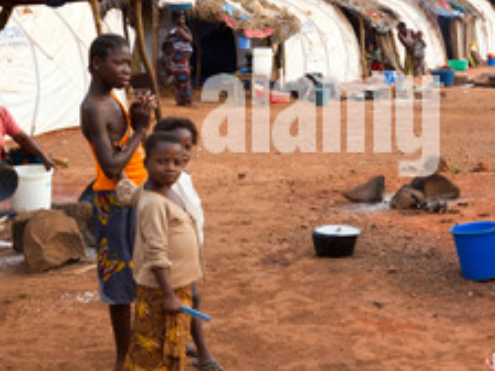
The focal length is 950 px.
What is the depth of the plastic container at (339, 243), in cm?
675.4
